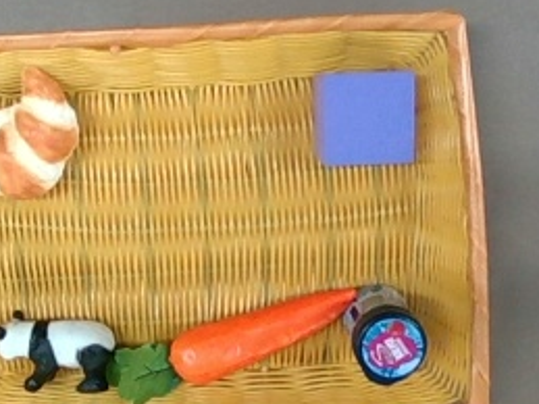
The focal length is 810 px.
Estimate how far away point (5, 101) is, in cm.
58.5
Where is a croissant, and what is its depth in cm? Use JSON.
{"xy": [11, 153], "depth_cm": 54.9}
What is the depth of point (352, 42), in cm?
54.7
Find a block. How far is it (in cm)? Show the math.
Position in the image: (363, 107)
Opposite edges: (315, 118), (415, 118)
Apparent size = 415 − 315 = 100 px
Actual size ≈ 6.6 cm
Distance from the camera = focal length × actual size / apparent size = 810 × 6.6 / 100 = 53.5 cm
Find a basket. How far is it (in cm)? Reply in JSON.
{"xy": [196, 207], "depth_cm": 60.2}
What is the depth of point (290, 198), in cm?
60.2
